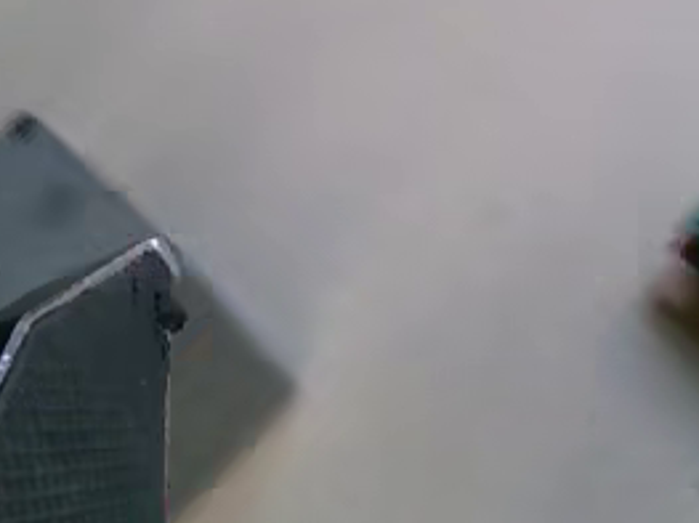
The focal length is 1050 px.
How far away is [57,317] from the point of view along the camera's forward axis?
0.088m

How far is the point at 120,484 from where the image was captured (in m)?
0.089

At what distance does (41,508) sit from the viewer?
78 mm

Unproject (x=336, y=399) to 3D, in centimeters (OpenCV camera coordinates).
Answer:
(-0.2, 2.8, 22.0)

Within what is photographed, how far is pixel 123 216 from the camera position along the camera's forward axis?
0.702ft

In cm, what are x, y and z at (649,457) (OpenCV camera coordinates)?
(5.4, 3.5, 18.8)

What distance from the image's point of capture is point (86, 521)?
83mm

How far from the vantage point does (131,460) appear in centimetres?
9.2

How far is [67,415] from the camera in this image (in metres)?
0.084

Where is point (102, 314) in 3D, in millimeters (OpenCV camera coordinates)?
(-22, 5, 96)

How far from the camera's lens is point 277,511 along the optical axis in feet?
0.697

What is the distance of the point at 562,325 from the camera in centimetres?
20.6
